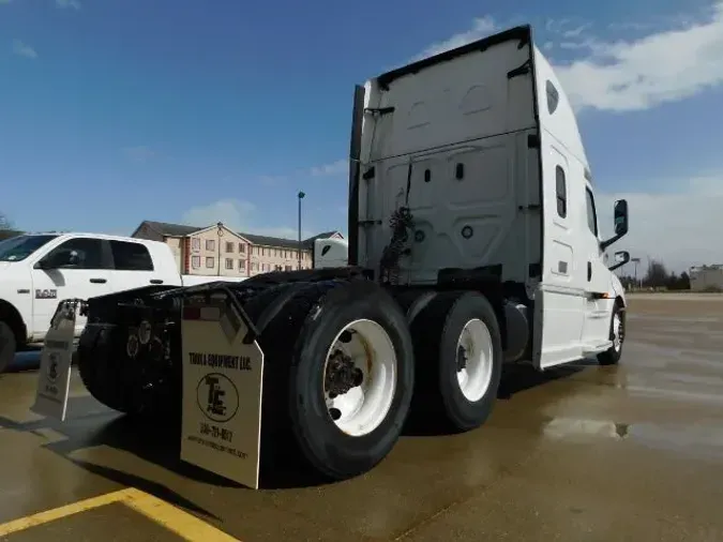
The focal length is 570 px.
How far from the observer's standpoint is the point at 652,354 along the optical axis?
34.0ft

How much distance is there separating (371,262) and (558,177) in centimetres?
219

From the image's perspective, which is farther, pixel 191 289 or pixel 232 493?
pixel 191 289

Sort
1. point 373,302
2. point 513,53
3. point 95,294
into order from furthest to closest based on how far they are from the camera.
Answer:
point 95,294 > point 513,53 > point 373,302

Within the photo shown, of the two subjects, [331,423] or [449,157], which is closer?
[331,423]

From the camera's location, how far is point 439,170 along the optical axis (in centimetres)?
595

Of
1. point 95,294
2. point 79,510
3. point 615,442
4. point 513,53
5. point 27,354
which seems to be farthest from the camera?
point 27,354

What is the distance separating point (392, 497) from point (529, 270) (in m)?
2.92

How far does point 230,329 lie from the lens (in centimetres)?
293

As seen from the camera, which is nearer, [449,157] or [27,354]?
[449,157]

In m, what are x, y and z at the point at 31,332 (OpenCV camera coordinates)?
(-4.36, 0.81, 7.47)

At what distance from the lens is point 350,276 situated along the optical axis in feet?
12.5

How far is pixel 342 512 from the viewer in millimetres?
2852

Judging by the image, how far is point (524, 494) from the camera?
315 centimetres

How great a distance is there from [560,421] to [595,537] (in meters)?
2.43

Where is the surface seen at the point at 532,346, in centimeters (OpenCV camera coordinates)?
(159, 70, 526)

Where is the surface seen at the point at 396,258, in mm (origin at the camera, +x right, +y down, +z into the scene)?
(383, -133, 6129)

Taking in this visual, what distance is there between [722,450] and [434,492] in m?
2.41

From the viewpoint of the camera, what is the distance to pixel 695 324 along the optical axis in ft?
61.4

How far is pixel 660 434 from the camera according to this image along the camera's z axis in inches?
179

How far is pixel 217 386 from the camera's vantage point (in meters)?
2.96

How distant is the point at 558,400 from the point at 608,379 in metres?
1.84

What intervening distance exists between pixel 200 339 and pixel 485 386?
101 inches
